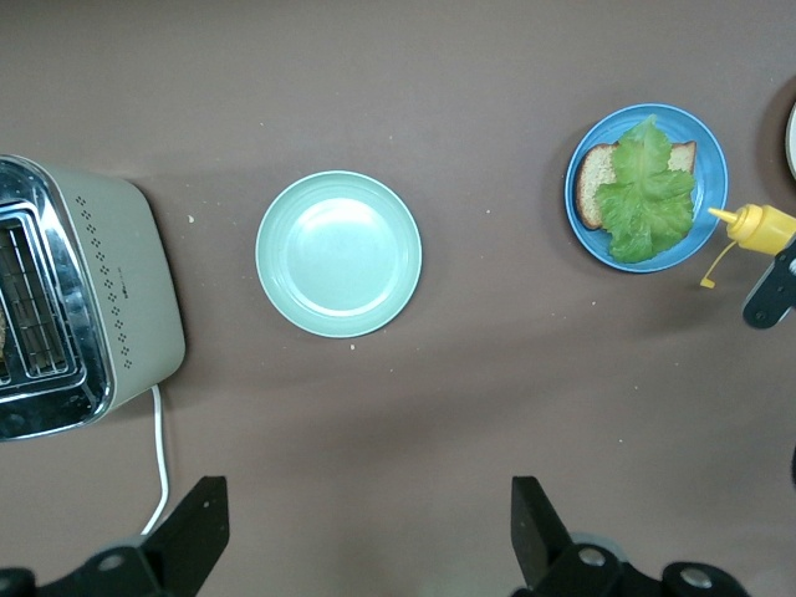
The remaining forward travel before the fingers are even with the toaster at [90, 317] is 265 mm.
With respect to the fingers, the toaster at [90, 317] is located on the left.
